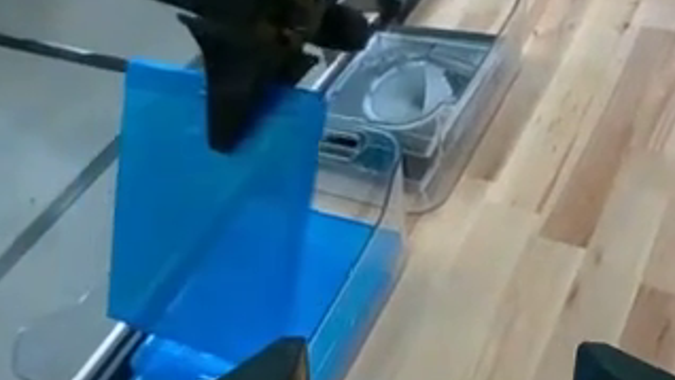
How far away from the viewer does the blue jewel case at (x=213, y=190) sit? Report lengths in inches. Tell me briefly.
The distance between the lens and the blue jewel case at (x=213, y=190) is 17.3 in.
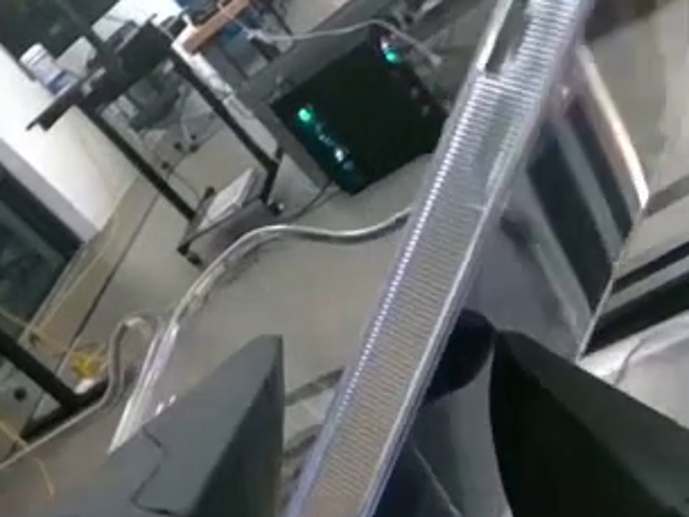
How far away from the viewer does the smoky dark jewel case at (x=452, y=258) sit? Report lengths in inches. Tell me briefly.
The distance between the lens and the smoky dark jewel case at (x=452, y=258) is 3.7 in.
